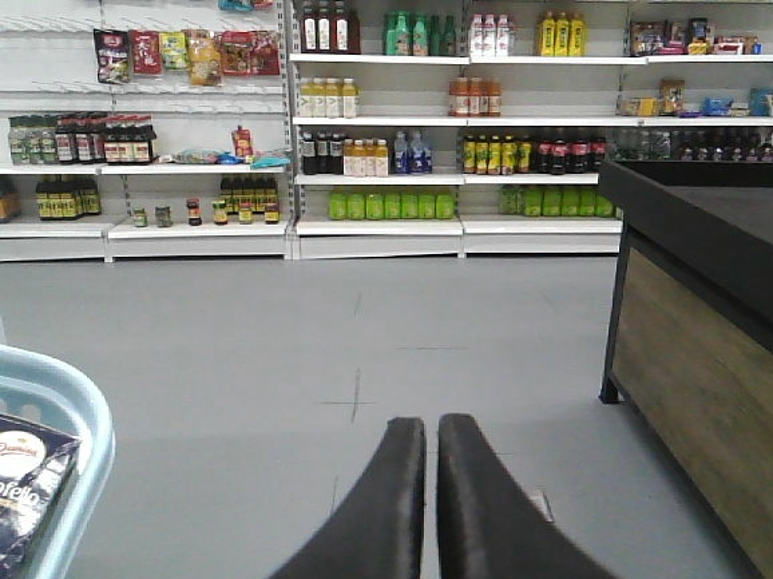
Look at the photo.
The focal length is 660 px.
(1) Say whether the light blue slotted basket at 43,381 is less than 5 inches from the pincer tips.
A) No B) Yes
Solution: A
